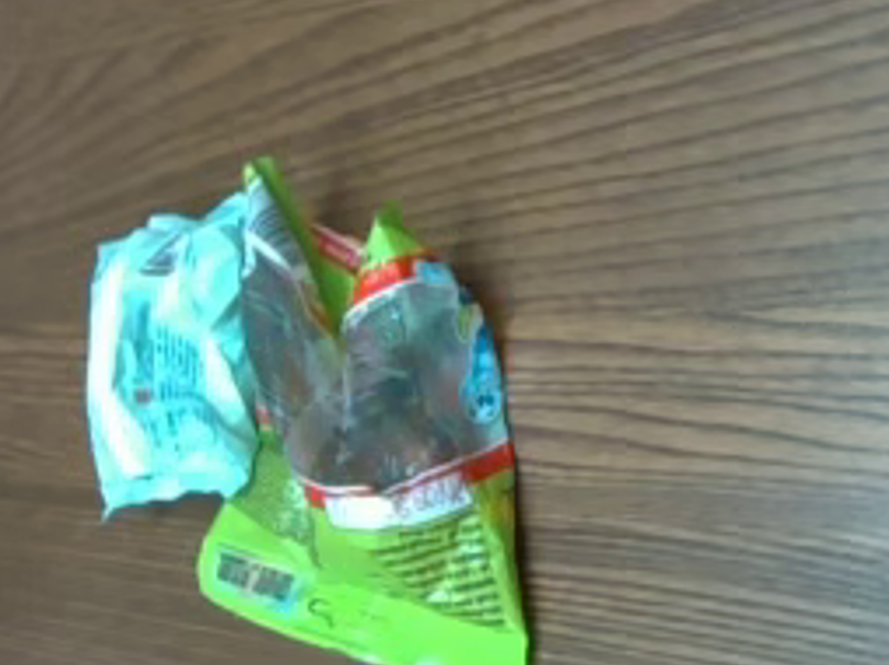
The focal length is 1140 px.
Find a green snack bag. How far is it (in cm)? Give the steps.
Location: (358, 554)
Endpoints: (357, 654), (411, 234)
Apparent size = sqrt((411 - 357)^2 + (654 - 234)^2) = 423 px
True size ≈ 15.2 cm
Distance from the camera = focal length * true size / apparent size = 1140 * 15.2 / 423 = 41.0 cm
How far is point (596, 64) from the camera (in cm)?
39.2
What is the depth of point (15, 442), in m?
0.526
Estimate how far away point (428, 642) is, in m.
0.396
